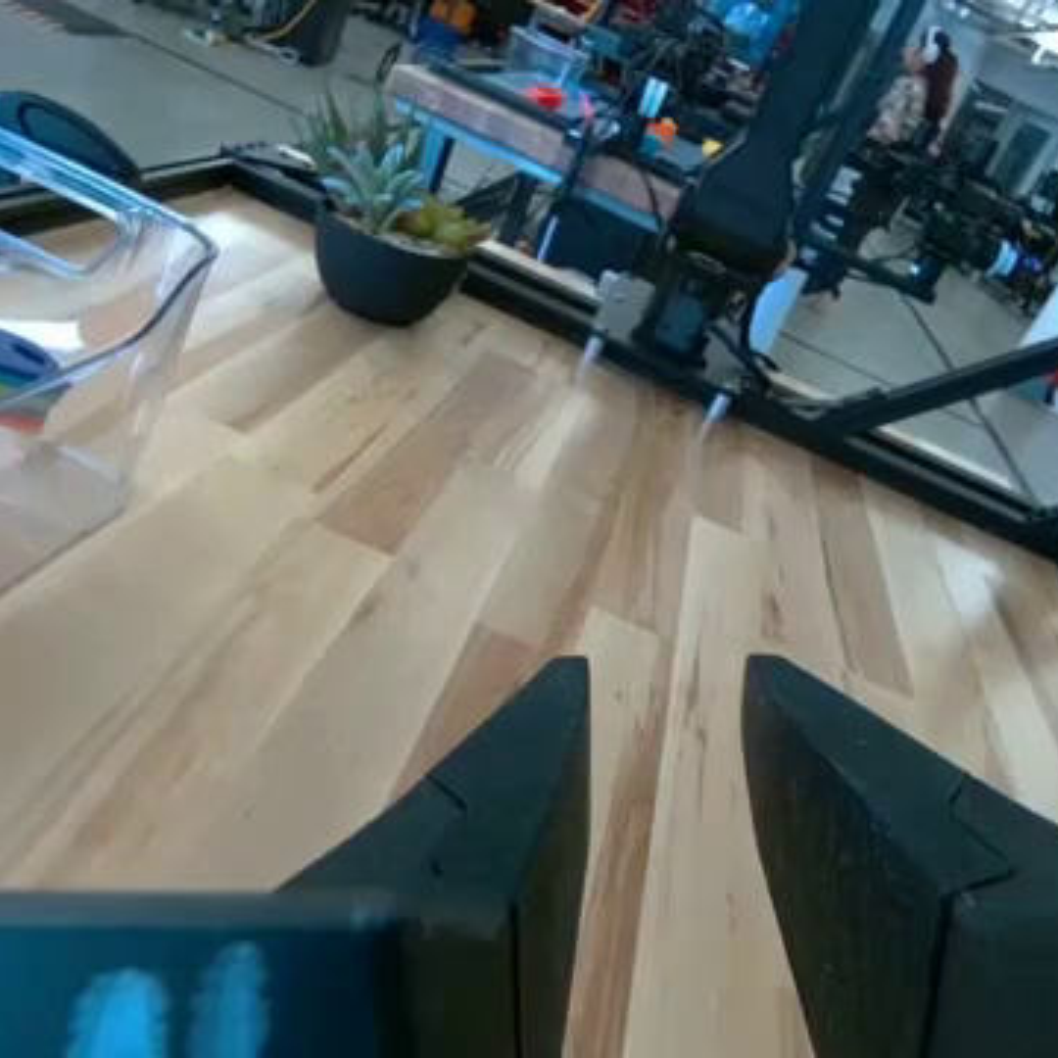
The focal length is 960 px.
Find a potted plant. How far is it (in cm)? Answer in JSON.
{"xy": [398, 239], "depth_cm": 60.1}
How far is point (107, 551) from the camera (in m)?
0.347
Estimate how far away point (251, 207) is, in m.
0.721
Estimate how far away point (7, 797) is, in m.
0.253
